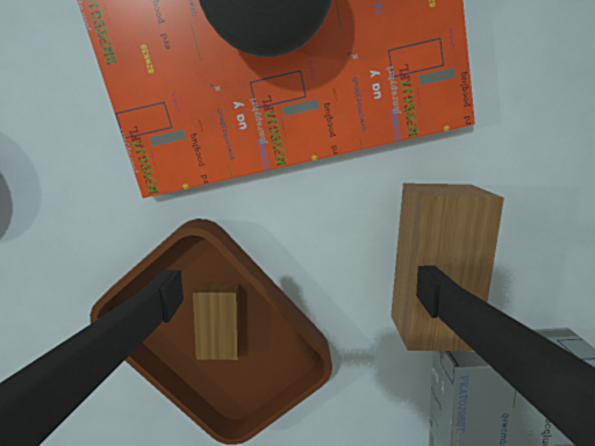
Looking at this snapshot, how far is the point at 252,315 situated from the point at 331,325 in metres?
0.062

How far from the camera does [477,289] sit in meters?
0.257

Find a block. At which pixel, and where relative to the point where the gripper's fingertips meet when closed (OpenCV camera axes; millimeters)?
(216, 321), offset (-59, 45, 119)

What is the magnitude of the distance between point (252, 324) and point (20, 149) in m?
0.204

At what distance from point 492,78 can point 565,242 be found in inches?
5.29

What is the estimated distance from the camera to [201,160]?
263mm

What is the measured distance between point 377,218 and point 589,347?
179mm

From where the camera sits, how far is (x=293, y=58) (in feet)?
0.812

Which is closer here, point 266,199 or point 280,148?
point 280,148

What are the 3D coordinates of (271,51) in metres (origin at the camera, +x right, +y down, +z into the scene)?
(-0.013, -0.088, 0.205)

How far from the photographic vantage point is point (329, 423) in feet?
1.109

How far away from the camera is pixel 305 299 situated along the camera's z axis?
30.7cm

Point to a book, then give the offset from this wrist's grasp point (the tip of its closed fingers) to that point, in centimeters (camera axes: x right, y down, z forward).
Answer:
(281, 102), offset (-1.1, -10.1, 8.4)

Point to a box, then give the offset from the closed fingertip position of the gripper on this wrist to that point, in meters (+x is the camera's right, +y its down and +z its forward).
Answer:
(489, 401), offset (0.134, 0.100, 0.112)

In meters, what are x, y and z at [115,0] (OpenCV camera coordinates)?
(-0.107, -0.131, 0.237)

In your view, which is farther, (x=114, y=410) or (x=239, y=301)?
(x=114, y=410)

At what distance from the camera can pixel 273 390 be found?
32.5cm

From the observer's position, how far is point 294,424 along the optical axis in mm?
338

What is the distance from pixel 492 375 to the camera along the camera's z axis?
0.277 metres

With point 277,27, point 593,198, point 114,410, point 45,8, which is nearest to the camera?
point 277,27

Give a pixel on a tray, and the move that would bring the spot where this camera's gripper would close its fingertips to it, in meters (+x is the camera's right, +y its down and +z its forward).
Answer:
(264, 338), offset (-0.027, 0.064, 0.142)
